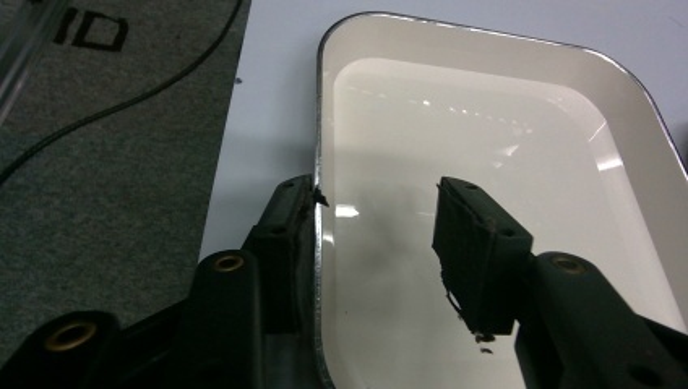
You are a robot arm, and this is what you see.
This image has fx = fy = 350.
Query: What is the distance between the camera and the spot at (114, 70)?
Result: From the viewpoint of this photo, the spot at (114, 70) is 80.6 cm away.
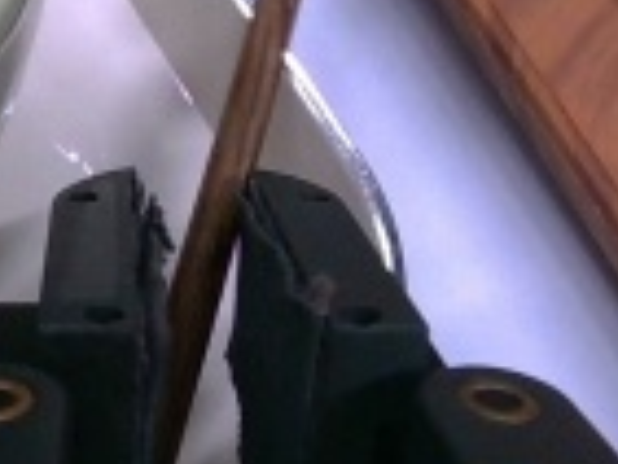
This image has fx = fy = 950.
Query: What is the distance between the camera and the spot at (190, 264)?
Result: From the viewpoint of this photo, the spot at (190, 264) is 10.1 cm away.
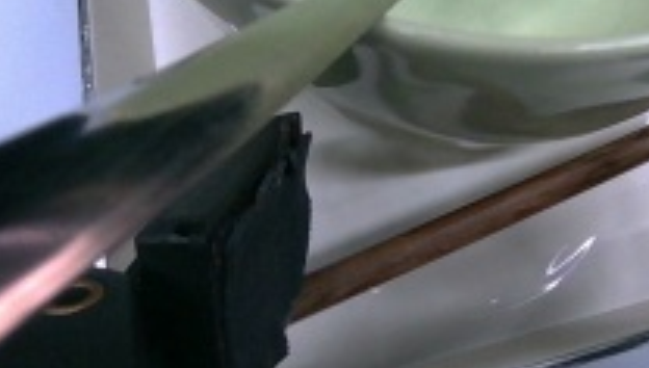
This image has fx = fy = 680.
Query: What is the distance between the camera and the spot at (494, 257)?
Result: From the viewpoint of this photo, the spot at (494, 257) is 12.3 cm away.
